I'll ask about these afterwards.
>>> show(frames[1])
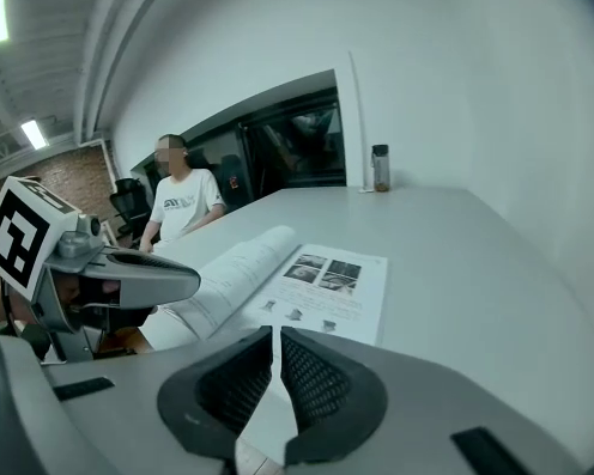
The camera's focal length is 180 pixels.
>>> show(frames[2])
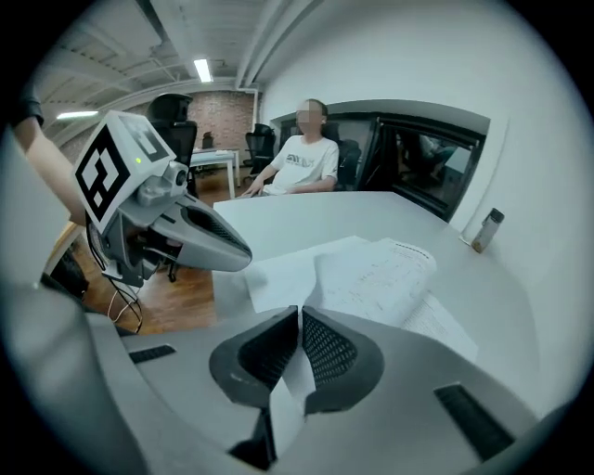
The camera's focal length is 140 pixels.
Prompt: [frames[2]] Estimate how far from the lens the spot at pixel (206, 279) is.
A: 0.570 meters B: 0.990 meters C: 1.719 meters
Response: B

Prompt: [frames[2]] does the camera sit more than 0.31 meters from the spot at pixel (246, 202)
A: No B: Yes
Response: B

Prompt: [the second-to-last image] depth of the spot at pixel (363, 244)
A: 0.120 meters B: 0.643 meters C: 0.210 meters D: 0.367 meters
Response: D

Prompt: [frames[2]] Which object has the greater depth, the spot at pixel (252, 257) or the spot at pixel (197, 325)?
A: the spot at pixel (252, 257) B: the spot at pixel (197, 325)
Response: B

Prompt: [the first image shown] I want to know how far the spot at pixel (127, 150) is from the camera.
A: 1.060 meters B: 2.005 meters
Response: B

